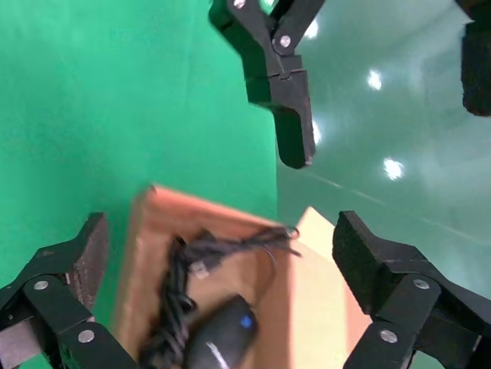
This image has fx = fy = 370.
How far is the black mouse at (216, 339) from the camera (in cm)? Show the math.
Real size: about 6.3 cm
Edge pixels: (200, 323), (241, 364)
Size in the image = sqrt((241 - 200)^2 + (364 - 323)^2) = 58 px
Distance = focal length * real size / size in the image = 370 * 6.3 / 58 = 40.2 cm
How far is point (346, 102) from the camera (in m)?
2.041
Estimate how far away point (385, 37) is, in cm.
253.9
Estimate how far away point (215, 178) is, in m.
0.441
